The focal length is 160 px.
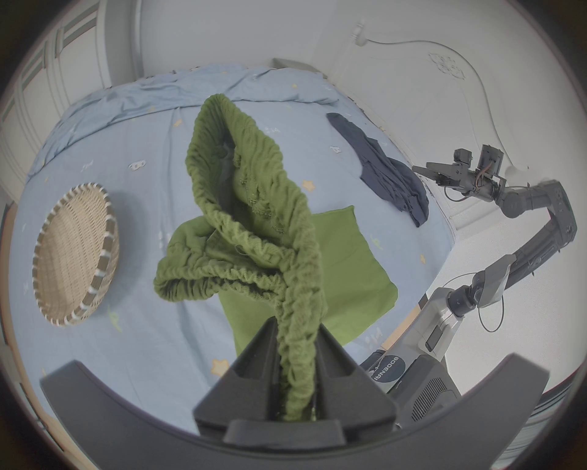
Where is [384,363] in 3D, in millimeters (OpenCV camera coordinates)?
(202, 281, 260)

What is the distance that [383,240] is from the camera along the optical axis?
409 mm

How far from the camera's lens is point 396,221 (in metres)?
0.46

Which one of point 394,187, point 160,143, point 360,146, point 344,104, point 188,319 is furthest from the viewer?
point 344,104

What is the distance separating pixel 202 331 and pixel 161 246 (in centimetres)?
16.7

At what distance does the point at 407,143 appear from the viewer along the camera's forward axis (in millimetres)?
693

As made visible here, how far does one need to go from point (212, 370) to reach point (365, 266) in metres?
0.36

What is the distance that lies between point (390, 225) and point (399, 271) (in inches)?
5.68

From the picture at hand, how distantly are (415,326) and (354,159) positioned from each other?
0.57 metres

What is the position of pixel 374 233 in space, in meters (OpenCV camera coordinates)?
(0.222, -0.005, 0.406)

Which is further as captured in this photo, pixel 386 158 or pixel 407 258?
pixel 386 158

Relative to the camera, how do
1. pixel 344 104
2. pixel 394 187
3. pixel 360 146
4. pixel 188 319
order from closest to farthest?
pixel 188 319
pixel 394 187
pixel 360 146
pixel 344 104

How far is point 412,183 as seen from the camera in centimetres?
51.2

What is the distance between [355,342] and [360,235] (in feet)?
0.80

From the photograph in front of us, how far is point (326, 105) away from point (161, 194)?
842 millimetres

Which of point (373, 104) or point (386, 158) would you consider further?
point (373, 104)

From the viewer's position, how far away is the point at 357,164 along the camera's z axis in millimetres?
518

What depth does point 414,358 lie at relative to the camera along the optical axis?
0.23 metres

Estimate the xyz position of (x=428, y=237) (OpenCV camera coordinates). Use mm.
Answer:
(518, 9, 494)

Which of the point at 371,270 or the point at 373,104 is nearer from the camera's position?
the point at 371,270

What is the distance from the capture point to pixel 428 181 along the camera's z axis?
2.181 ft

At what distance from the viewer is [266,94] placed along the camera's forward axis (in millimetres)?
514

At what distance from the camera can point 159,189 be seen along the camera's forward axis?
0.28 meters
